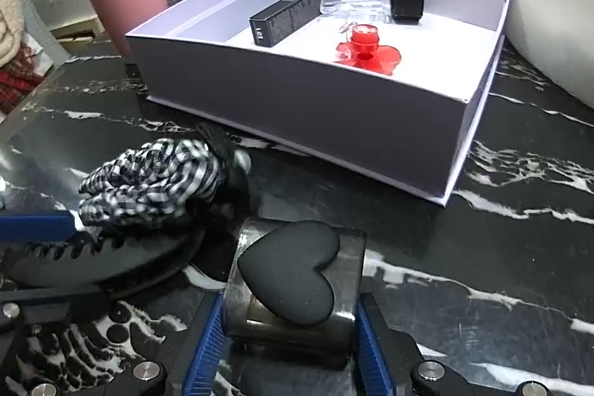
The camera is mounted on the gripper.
**Question:** Before the grasp: does the black heart fit within a 0.013m grip aperture? True or false?
**Answer:** false

